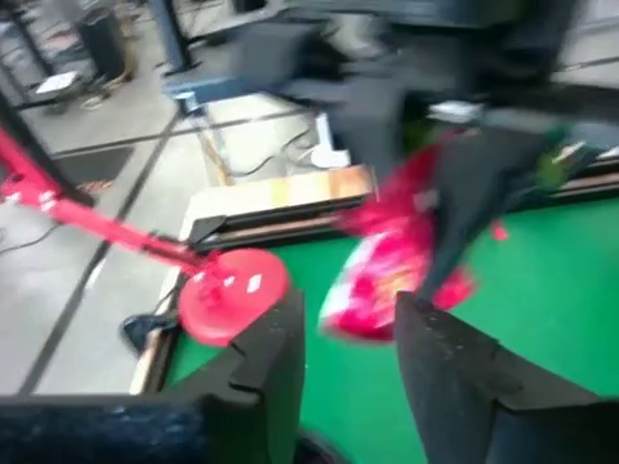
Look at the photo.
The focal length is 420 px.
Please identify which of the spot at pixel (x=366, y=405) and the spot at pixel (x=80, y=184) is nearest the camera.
the spot at pixel (x=366, y=405)
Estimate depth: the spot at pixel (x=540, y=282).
around 49.8 cm
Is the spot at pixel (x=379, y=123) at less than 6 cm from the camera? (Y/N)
N
